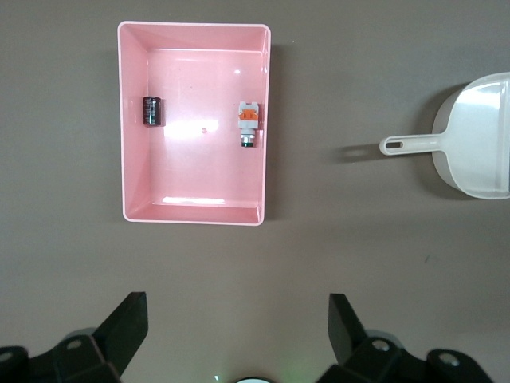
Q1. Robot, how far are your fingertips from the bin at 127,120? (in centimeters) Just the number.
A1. 44.6

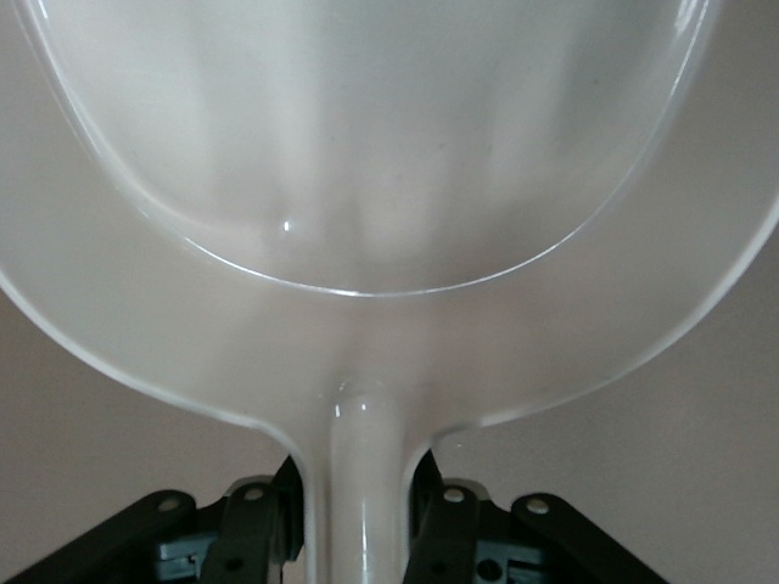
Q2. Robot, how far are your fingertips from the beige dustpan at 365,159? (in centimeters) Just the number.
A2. 11.0

